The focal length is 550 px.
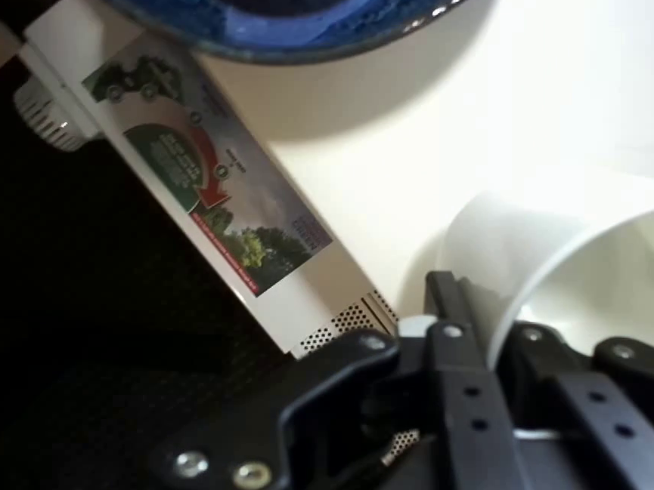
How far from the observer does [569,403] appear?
0.304ft

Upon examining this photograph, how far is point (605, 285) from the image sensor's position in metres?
0.215

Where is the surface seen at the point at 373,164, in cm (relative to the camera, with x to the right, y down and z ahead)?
(2.1, -3.7, 25.5)

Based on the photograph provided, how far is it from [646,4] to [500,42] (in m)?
0.066

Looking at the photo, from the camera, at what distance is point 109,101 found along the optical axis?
0.422 meters

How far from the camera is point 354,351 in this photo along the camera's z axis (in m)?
0.116

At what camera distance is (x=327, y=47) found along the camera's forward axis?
0.611ft

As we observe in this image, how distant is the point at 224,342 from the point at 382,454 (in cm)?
99.3

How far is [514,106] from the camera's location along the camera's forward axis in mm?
246

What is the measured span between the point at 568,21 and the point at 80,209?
3.099ft

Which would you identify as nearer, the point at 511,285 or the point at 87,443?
the point at 511,285

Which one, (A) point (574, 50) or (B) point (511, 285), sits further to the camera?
(A) point (574, 50)

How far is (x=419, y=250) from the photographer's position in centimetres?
26.3

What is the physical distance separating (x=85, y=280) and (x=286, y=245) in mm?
726

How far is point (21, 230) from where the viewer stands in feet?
3.353

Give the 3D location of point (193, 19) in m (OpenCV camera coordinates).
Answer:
(-0.048, -0.082, 0.204)

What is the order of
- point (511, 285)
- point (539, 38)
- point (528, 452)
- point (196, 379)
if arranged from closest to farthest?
point (528, 452), point (511, 285), point (539, 38), point (196, 379)
